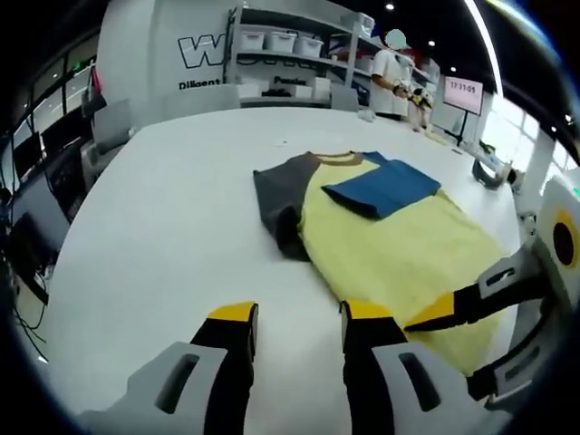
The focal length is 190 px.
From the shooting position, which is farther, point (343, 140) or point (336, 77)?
point (336, 77)

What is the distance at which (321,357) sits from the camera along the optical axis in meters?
0.113

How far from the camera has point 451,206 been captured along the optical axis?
0.297m

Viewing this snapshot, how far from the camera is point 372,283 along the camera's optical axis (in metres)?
0.161

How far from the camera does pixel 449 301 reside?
10.4 cm

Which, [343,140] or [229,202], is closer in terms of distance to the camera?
[229,202]

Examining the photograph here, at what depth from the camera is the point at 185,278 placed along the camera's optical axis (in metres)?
0.149

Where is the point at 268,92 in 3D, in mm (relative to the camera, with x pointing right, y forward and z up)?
(-292, 1845, 1413)

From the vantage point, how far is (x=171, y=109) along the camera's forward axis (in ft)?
2.333

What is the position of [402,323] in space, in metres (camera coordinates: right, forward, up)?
(0.094, 0.128, -0.092)

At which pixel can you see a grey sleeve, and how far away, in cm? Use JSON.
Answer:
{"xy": [276, 195], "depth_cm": 24.8}

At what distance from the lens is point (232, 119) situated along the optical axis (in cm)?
62.7

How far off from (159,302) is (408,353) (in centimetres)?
18.0

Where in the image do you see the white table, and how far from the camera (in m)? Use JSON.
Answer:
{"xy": [154, 236], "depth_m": 0.180}

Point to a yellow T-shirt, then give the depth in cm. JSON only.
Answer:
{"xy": [399, 249], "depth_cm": 19.6}

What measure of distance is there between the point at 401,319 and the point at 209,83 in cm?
270.2

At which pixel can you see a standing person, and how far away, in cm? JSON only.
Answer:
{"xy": [391, 77], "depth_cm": 111.3}

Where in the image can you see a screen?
[462, 91]

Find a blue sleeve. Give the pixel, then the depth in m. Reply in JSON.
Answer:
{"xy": [384, 186], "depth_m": 0.304}

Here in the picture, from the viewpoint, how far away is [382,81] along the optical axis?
3.762 ft

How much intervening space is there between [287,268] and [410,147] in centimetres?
72.1

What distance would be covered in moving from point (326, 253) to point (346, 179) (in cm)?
16.5

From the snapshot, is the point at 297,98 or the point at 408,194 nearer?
the point at 408,194
